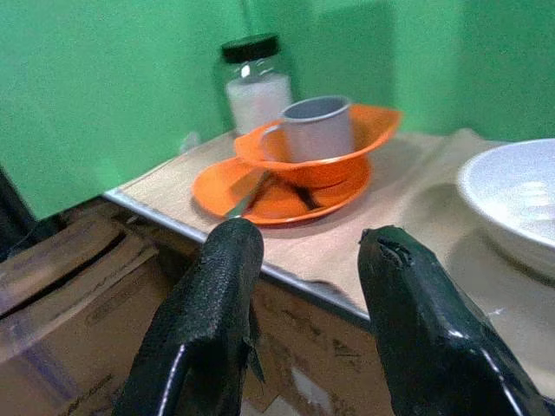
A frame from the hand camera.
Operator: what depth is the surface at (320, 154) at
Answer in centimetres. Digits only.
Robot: 38.6
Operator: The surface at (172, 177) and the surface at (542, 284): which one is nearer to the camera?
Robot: surface at (542, 284)
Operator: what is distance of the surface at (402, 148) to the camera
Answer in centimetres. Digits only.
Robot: 46.6
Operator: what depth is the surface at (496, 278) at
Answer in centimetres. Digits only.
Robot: 25.7
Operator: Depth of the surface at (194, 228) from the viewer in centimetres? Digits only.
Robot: 39.6
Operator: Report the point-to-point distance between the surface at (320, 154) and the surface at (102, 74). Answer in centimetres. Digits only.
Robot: 33.7
